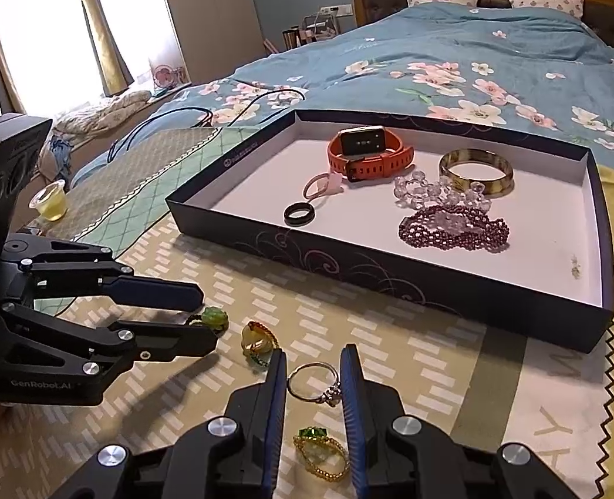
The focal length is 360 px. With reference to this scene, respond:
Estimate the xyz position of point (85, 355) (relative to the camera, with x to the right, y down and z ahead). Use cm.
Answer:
(-9.5, 4.4, 12.9)

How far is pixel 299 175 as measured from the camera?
0.314 metres

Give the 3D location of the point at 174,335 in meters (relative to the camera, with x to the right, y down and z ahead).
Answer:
(-0.064, 0.041, 0.164)

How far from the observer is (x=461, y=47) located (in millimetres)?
909

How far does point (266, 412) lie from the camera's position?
0.085 meters

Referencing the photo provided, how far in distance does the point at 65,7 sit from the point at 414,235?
9.064ft

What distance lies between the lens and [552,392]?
12.6 centimetres

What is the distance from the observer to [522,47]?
109.3cm

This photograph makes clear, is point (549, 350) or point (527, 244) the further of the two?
point (527, 244)

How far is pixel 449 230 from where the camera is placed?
0.217m

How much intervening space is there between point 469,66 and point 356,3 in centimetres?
170.5

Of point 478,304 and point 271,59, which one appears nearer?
point 478,304

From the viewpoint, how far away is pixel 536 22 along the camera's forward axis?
121.1 cm

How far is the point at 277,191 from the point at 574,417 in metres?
0.263

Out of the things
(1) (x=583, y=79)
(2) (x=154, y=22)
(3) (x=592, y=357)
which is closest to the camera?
(3) (x=592, y=357)

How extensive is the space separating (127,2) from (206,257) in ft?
8.970

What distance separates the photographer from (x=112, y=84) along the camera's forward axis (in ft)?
6.873

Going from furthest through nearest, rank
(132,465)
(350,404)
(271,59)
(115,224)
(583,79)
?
(271,59) → (583,79) → (115,224) → (350,404) → (132,465)

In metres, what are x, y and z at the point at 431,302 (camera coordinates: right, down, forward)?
(0.064, 0.027, 0.176)

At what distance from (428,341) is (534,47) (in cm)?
157.0

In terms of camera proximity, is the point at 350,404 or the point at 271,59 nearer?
the point at 350,404

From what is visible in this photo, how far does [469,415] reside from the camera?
130 mm

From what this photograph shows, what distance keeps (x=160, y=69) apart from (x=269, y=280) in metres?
2.690
